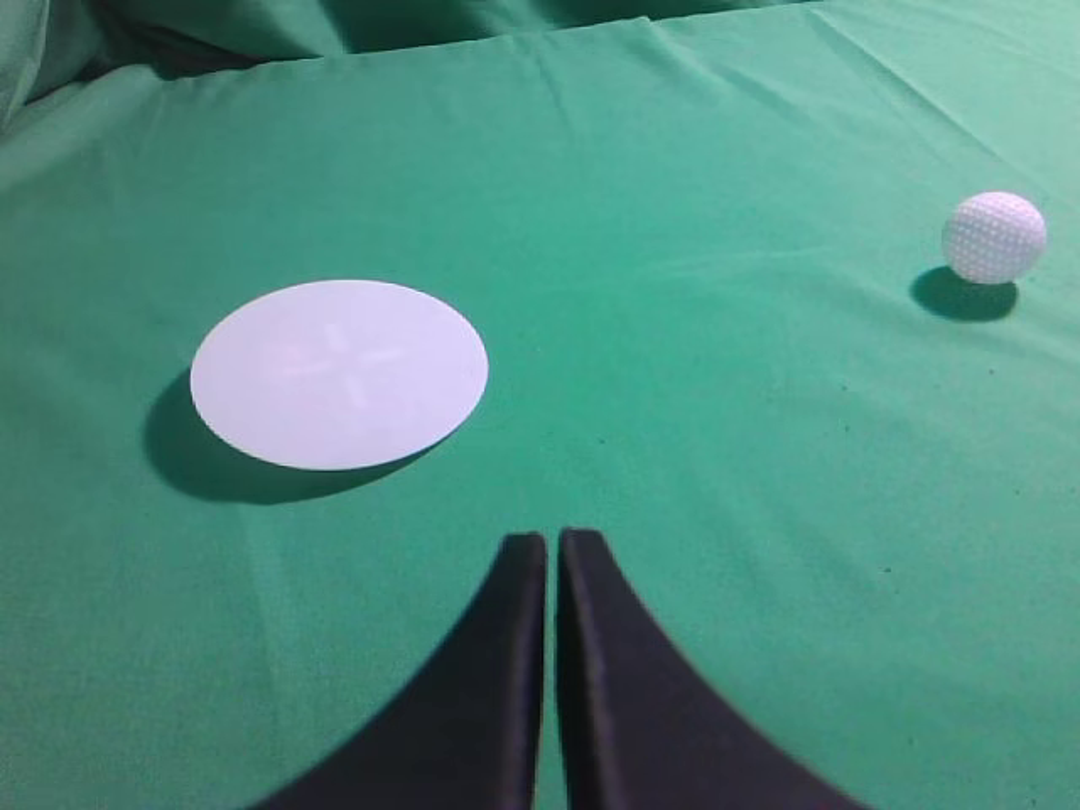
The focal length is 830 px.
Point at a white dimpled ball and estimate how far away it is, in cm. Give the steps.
Pixel: (996, 235)
Opposite edges: (994, 193), (994, 282)
Size in pixels = 282 − 193 = 89 px
Actual size ≈ 3.8 cm
Distance from the camera = focal length × actual size ÷ size in pixels = 830 × 3.8 ÷ 89 = 35.4 cm
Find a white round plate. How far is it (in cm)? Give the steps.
Pixel: (328, 375)
Opposite edges: (191, 375), (486, 375)
Size in pixels = 486 − 191 = 295 px
Actual size ≈ 11.9 cm
Distance from the camera = focal length × actual size ÷ size in pixels = 830 × 11.9 ÷ 295 = 33.5 cm
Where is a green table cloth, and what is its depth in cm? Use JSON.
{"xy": [680, 218], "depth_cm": 43.8}
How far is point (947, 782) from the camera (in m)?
0.216
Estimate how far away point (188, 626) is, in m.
0.265
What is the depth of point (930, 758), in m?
0.220
